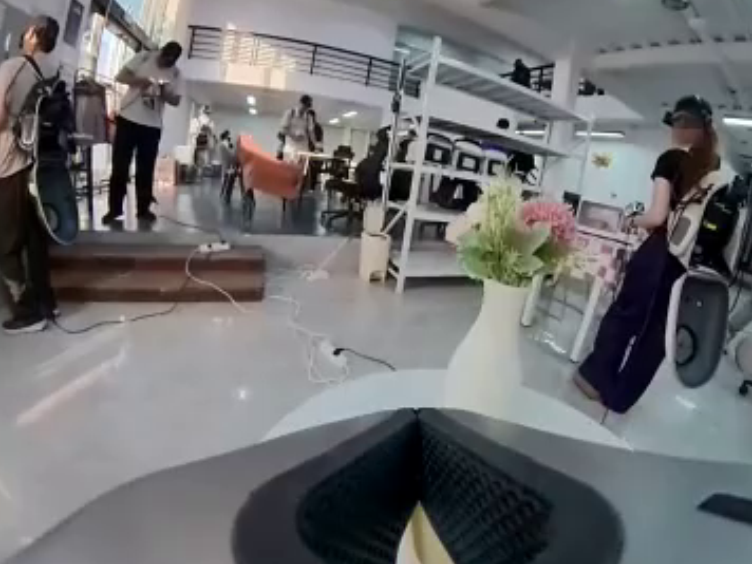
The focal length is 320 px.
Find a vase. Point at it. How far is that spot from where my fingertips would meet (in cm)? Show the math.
Where the fingertips would meet: at (434, 402), depth: about 11.0 cm
Vase: at (486, 364), depth: about 35.8 cm
Ahead = object depth - fingertip depth = 35.8 - 11.0 = 24.8 cm
Right of the fingertips: about 7.9 cm
Down from the fingertips: about 7.3 cm
Distance = sqrt(ahead^2 + right^2 + down^2) = sqrt(24.8^2 + 7.9^2 + 7.3^2) = 27.0 cm
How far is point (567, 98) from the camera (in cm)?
325.5
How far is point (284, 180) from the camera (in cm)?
304.3
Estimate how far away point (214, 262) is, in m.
2.06
